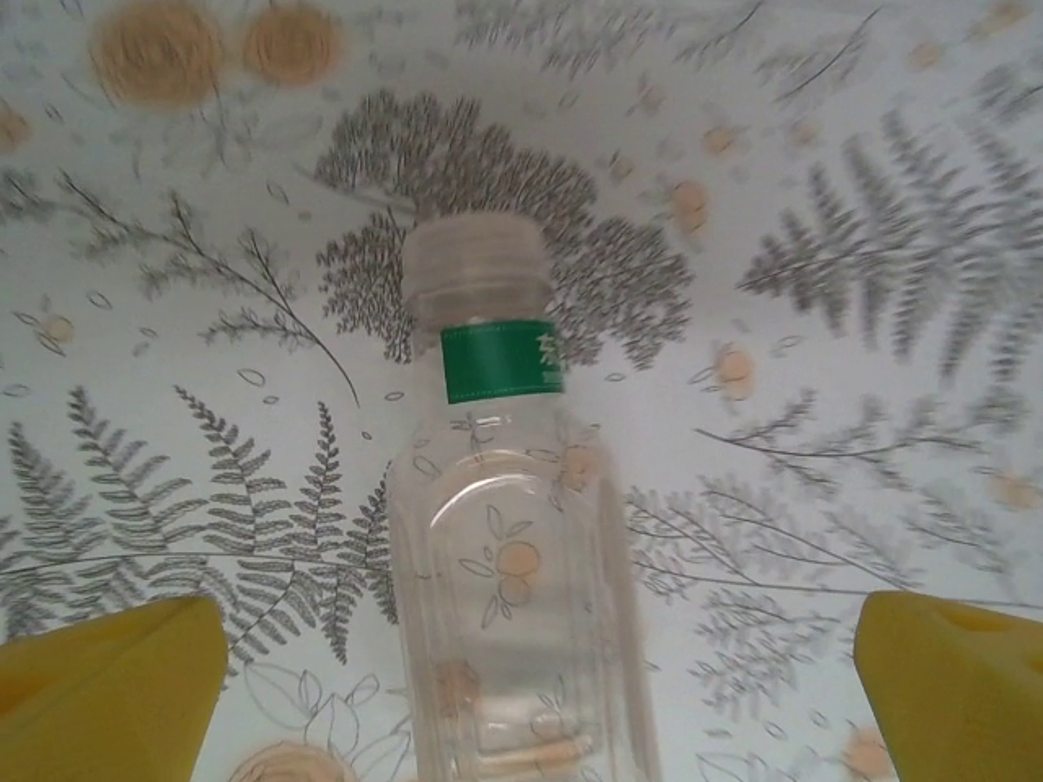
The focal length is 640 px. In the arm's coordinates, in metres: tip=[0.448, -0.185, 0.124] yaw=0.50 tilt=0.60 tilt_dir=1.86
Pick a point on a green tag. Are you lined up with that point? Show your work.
Green tag: pixel (509, 357)
Spot straight below the gripper: (487, 548)
Gap right in the image ≈ 0.001 m
Gap up in the image ≈ 0.051 m
Image right, in the arm's axes = (cos(yaw), sin(yaw)) = (cos(0.50), sin(0.50)) = (0.878, 0.479)
Image up, in the arm's axes = (-sin(yaw), cos(yaw)) = (-0.479, 0.878)
Move = gap right × image right + gap up × image up = 0.001 × (0.878, 0.479) + 0.051 × (-0.479, 0.878) = (-0.024, 0.045) m
Target = tip + move = (0.448, -0.185) + (-0.024, 0.045) = (0.424, -0.140) m
Length of the move = √((-0.024)² + 0.045²) = 0.051 m
Lined up (within 0.02 m)? 0.051 ≥ 0.02, so no
